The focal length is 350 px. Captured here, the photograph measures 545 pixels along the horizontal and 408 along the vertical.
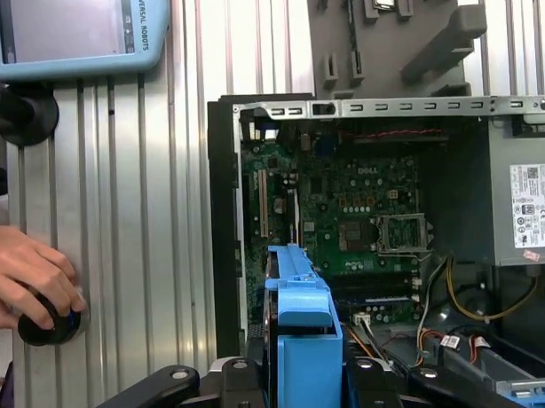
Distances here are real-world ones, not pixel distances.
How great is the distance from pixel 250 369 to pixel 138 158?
41.4 cm

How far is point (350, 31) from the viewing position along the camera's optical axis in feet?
1.566

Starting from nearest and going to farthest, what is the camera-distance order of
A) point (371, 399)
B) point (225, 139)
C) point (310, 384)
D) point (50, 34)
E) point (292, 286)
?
1. point (371, 399)
2. point (310, 384)
3. point (292, 286)
4. point (225, 139)
5. point (50, 34)

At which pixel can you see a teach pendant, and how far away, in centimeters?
(71, 33), 44.0 centimeters

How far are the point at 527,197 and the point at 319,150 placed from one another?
0.227 meters

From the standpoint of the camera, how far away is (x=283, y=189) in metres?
0.452

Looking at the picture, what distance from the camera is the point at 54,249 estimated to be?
43.2 centimetres

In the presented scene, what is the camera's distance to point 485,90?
493 millimetres

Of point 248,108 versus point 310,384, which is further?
point 248,108

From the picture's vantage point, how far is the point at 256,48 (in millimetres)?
482

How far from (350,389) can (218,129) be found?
0.239 m

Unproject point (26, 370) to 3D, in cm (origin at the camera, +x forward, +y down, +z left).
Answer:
(45.6, 21.8, 32.3)

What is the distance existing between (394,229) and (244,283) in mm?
242

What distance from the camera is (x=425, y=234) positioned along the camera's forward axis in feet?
1.442

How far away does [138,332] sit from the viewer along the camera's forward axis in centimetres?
46.3

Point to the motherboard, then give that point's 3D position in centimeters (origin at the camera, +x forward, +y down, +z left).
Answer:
(346,203), at (46.0, -0.1, -9.7)

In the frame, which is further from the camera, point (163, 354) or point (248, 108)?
point (163, 354)

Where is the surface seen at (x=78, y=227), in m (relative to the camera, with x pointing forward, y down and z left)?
(0.464, 0.031, 0.257)

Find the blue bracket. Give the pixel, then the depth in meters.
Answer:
(301, 335), 0.120 meters

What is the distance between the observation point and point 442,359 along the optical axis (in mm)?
401
